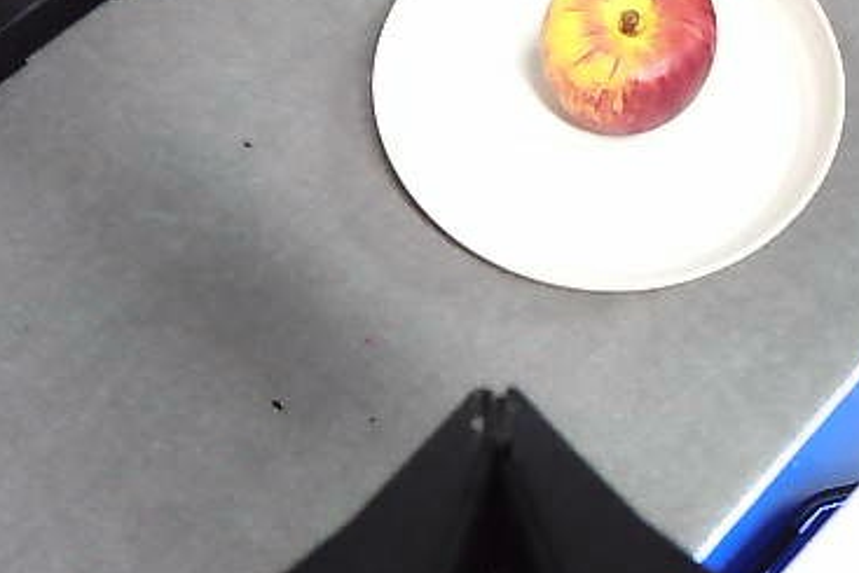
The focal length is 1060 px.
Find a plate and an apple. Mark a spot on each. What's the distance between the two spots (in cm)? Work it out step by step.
Plate: pixel (558, 202), depth ≈ 45.2 cm
Apple: pixel (630, 22), depth ≈ 43.8 cm
Difference across the image ≈ 8.0 cm
Depth difference = 45.2 - 43.8 = 1.4 cm
Total distance = √(difference across the image² + depth difference²) = √(8.0² + 1.4²) = 8.1 cm
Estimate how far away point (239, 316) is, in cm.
44.0
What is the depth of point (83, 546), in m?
0.40
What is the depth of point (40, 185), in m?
0.47
